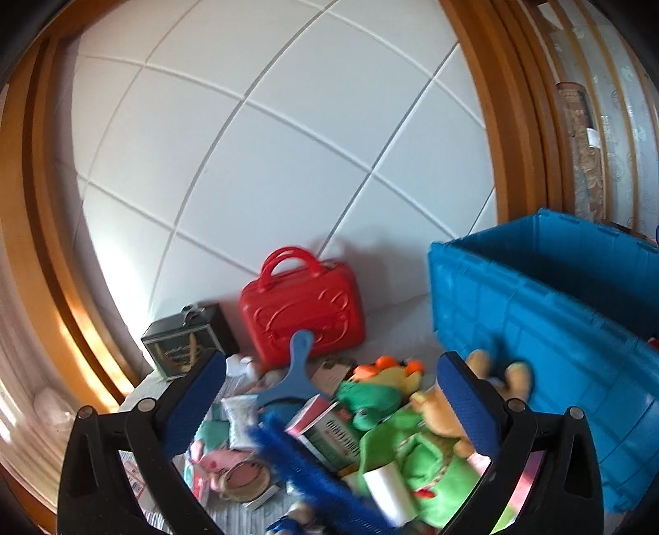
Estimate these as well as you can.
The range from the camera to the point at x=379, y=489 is 25.2 cm.
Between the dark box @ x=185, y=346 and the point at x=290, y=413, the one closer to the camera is the point at x=290, y=413.
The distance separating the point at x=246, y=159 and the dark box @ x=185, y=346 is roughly 56.4 cm.
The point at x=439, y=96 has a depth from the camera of 61.3 cm.
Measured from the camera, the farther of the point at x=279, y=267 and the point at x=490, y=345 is the point at x=279, y=267.
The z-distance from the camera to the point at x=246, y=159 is 61.4 cm.
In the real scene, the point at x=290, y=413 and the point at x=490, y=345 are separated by 36.7 cm, point to point.
